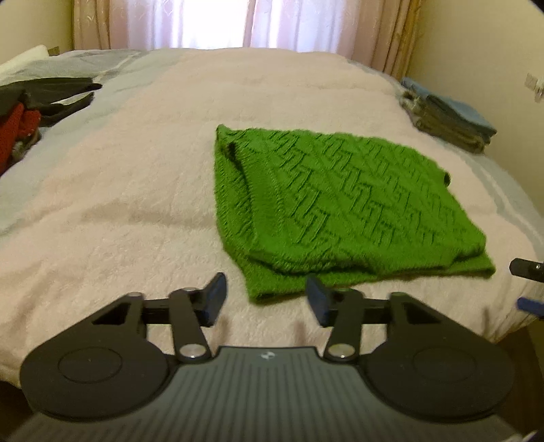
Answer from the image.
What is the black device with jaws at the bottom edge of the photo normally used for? It is used for gripping and picking up objects.
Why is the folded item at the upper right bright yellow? It isn't yellow; it's dark blue-grey.
Along the camera's viewing axis, how much farther is point (x=332, y=14) than point (x=391, y=386)? Reply in plain English. 49.8in more distance.
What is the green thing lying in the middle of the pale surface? It is a folded piece of green fabric, possibly a garment.
Depth estimate for the green sweater @ (x=343, y=207), please. Reply in plain English. 11.0in, roughly.
